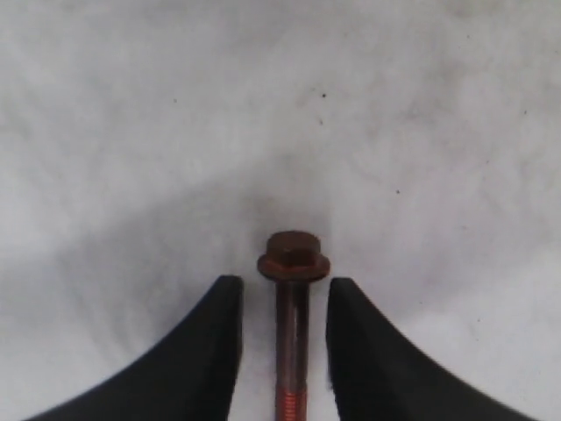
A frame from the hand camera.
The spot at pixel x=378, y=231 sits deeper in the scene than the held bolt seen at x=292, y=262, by 21 millimeters.
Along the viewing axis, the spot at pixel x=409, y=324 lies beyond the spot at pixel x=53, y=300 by 32 millimeters.
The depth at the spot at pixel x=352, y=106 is 125 millimeters.
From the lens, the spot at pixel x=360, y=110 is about 126 millimeters away.
